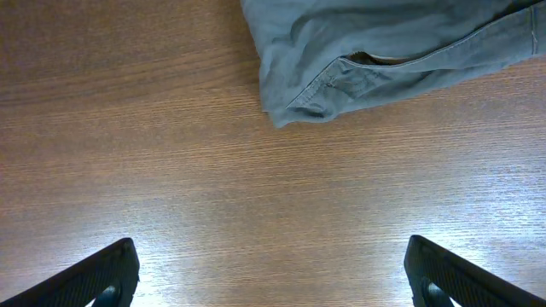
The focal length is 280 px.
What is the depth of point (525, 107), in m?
0.248
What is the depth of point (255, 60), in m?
0.260
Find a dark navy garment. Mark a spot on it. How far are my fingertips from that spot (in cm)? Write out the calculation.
Where the fingertips would meet: pixel (271, 252), depth ~ 9.5 cm
Dark navy garment: pixel (355, 54), depth ~ 20.2 cm
Ahead = object depth - fingertip depth = 20.2 - 9.5 = 10.7 cm
Right of the fingertips ~ 6.0 cm
Down from the fingertips ~ -10.7 cm
Straight-line distance = sqrt(ahead**2 + right**2 + down**2) = sqrt(10.7**2 + 6.0**2 + (-10.7)**2) = 16.3 cm
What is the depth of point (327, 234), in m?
0.278
